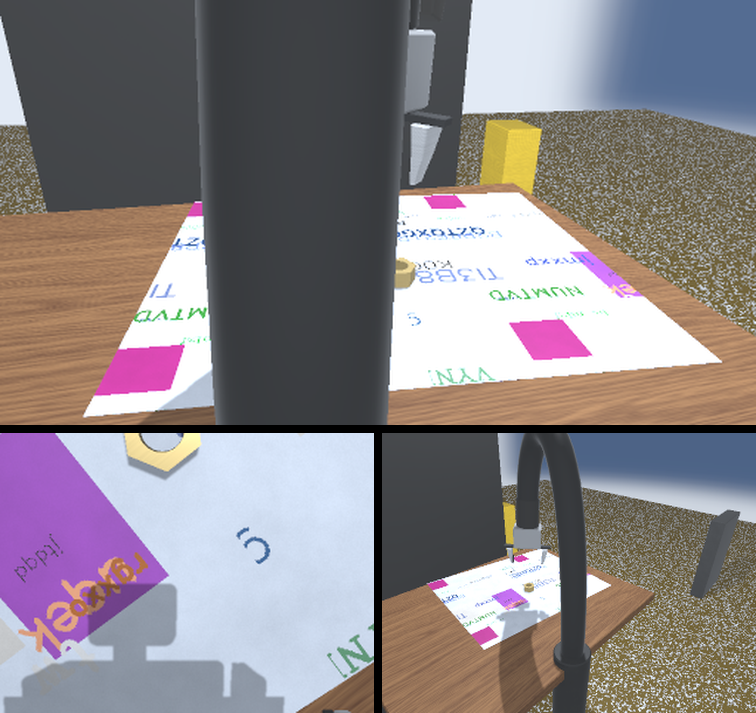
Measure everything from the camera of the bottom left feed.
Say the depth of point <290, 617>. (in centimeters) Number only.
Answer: 26.4
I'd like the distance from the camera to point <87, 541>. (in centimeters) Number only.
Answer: 25.2
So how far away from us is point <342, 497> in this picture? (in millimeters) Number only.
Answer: 249
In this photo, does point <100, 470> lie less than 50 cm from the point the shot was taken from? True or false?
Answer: True
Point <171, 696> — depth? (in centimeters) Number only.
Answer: 27.4
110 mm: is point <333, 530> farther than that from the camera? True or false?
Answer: True
